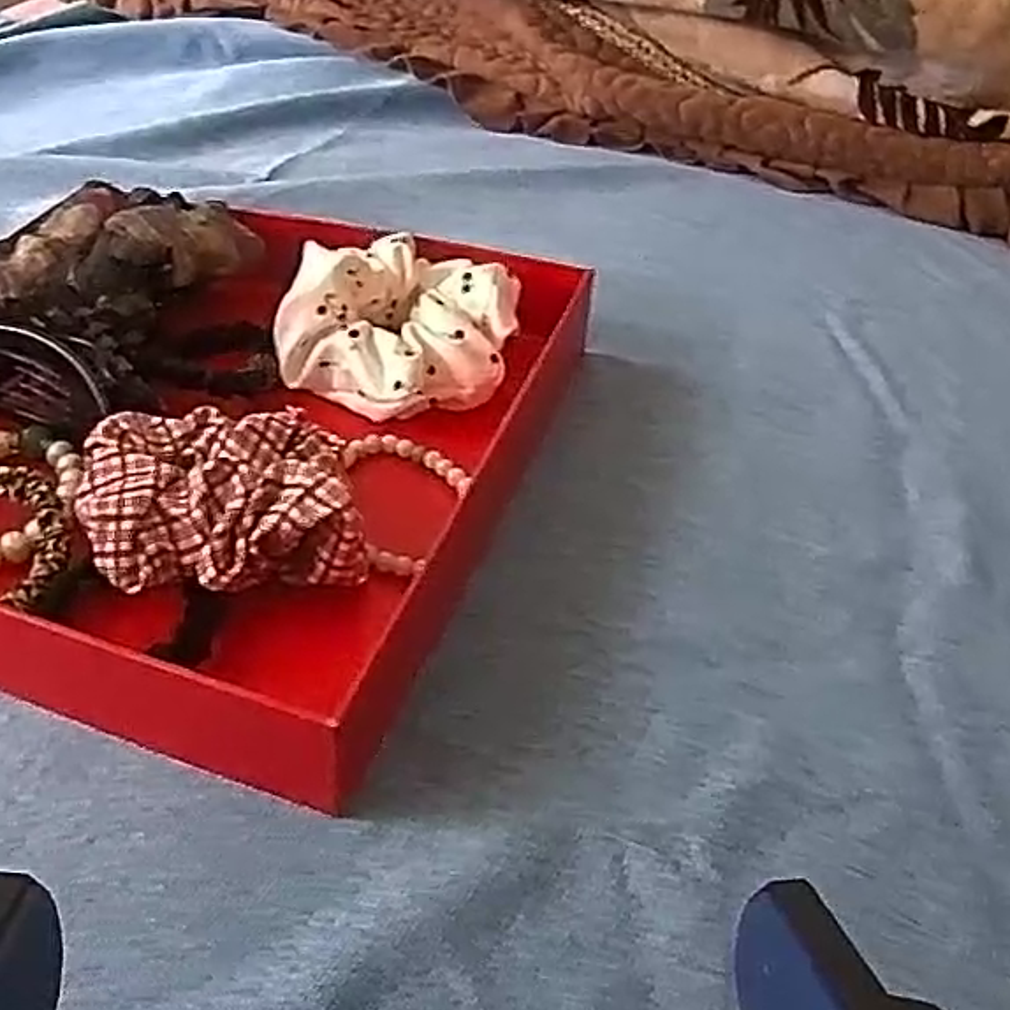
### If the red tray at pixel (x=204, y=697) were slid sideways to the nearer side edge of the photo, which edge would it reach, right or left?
left

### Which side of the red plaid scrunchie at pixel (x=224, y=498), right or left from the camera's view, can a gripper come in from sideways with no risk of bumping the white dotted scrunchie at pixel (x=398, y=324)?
left

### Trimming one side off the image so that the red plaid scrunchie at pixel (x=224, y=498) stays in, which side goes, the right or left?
right

